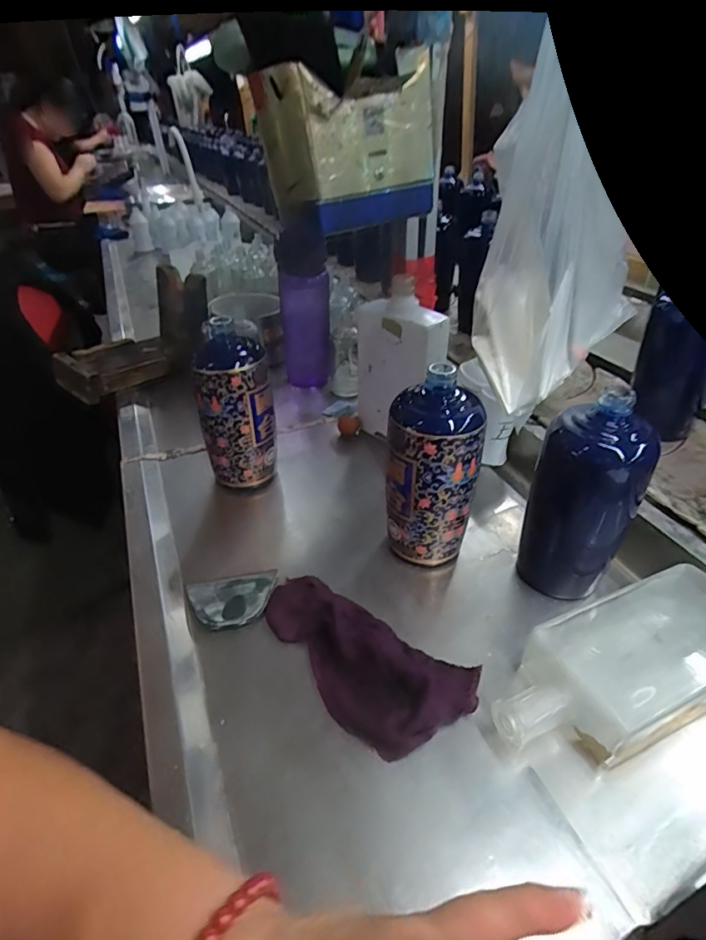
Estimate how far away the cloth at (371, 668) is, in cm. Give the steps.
Endpoints: (268, 601), (472, 713)
Actual size ≈ 18.3 cm
Apparent size = √((472 - 268)² + (713 - 601)²) = 233 px
Focal length ≈ 500 px
Distance = focal length · actual size / apparent size = 500 · 18.3 / 233 = 39.3 cm
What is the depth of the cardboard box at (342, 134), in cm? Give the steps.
Endpoints: (404, 50), (403, 217)
Actual size ≈ 17.3 cm
Apparent size = √((404 - 403)² + (217 - 50)²) = 167 px
Distance = focal length · actual size / apparent size = 500 · 17.3 / 167 = 51.8 cm
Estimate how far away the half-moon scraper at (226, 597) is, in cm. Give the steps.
Endpoints: (186, 596), (277, 580)
Actual size ≈ 8.4 cm
Apparent size = √((277 - 186)² + (596 - 580)²) = 92 px
Distance = focal length · actual size / apparent size = 500 · 8.4 / 92 = 45.7 cm
